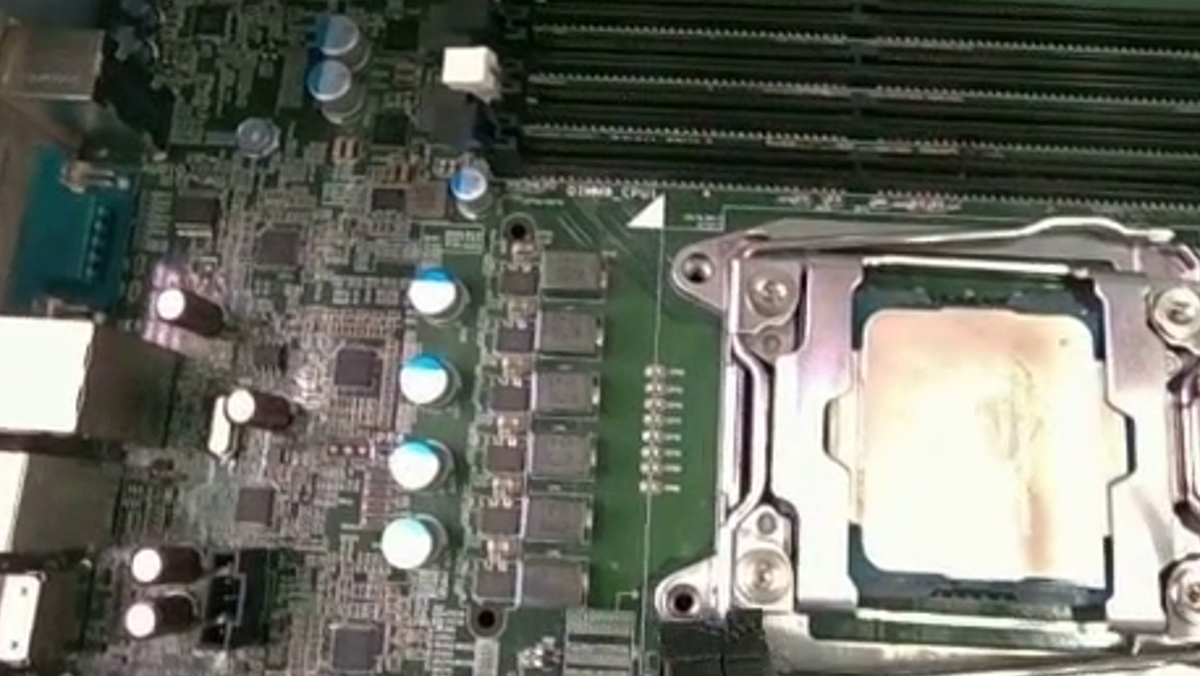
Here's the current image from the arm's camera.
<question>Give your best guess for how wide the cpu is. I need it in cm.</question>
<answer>Around 4.9 centimetres across.</answer>
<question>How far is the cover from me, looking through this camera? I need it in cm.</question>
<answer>Roughly 17.0 centimetres from the viewpoint.</answer>
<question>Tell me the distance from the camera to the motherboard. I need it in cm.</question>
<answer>17.3 centimetres, roughly.</answer>
